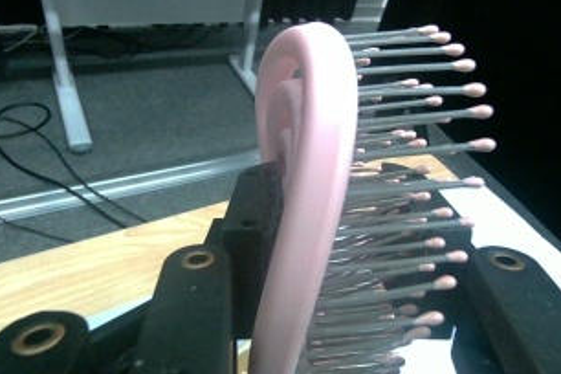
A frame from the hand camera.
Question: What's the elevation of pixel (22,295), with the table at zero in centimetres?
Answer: 0

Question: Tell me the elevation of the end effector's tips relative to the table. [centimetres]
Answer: 28

